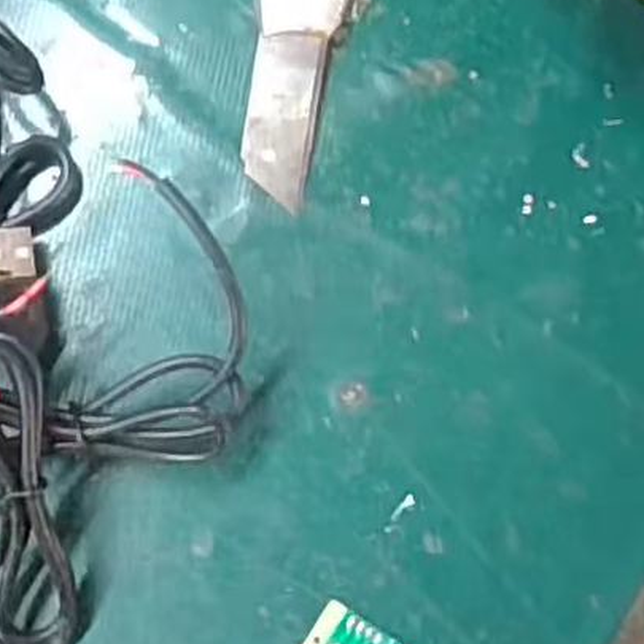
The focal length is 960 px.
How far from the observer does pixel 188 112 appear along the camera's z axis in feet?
0.809

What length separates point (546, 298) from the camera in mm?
251

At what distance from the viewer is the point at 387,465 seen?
241mm

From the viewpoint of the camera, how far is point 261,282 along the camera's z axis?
0.242m

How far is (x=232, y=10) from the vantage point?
0.821 feet

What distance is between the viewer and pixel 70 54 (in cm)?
24.6

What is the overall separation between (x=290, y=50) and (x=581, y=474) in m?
0.133

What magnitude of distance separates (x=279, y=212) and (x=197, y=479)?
0.230 ft

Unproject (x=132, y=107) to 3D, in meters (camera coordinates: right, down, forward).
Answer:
(-0.049, -0.056, 0.246)

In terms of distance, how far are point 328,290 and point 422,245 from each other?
2.8cm

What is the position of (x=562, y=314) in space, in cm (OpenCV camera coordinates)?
(6.3, -0.2, 25.0)

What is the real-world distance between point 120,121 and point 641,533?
0.169 m

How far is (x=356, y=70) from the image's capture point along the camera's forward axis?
251 mm

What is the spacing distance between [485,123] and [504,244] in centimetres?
3.3

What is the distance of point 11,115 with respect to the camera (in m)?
0.241

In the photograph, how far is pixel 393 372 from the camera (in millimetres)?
244

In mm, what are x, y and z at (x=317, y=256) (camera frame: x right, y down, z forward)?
(-1, -17, 245)

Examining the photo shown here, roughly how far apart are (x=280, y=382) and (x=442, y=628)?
7.2 centimetres
